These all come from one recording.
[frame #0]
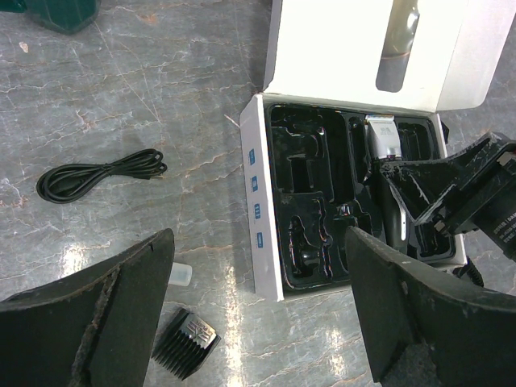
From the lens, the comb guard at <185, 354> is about 297 millimetres away.
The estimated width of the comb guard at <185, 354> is 49 millimetres.
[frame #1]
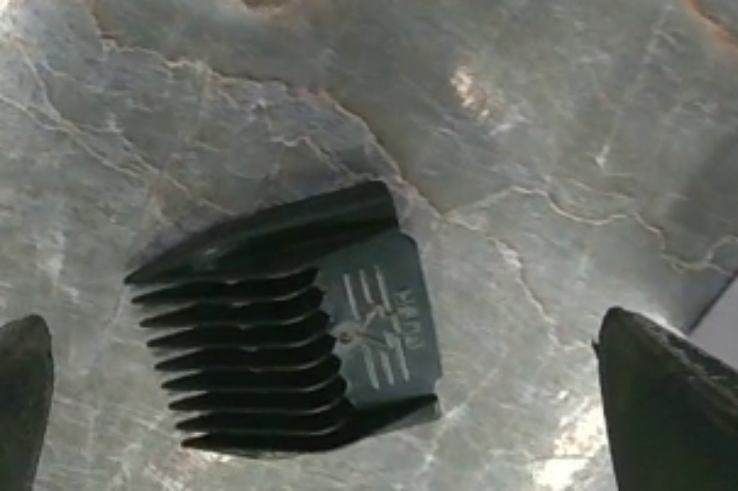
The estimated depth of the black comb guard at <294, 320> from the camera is 171 millimetres.
